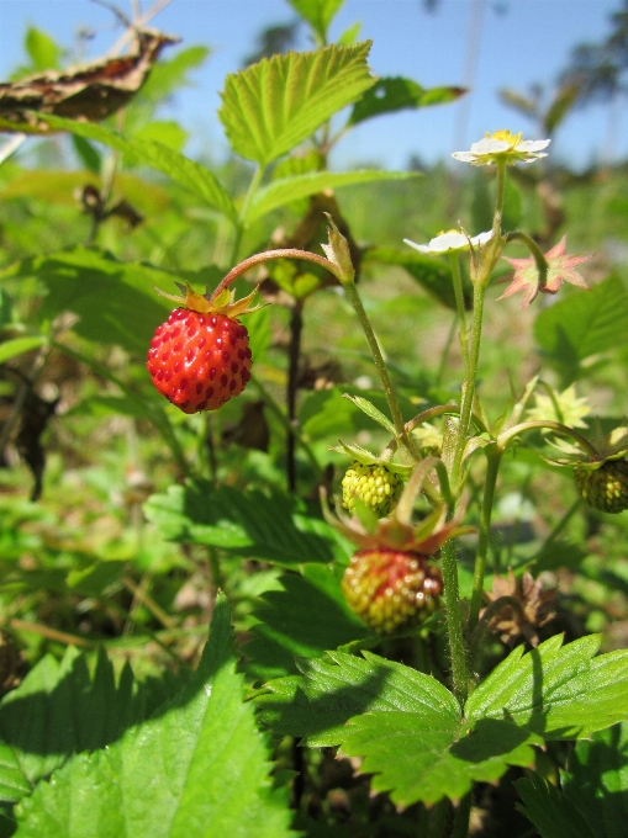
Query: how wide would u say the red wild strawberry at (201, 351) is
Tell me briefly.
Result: About 1.2 cm, judging by the image.
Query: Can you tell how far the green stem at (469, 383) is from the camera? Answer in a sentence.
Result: That's 10.4 cm.
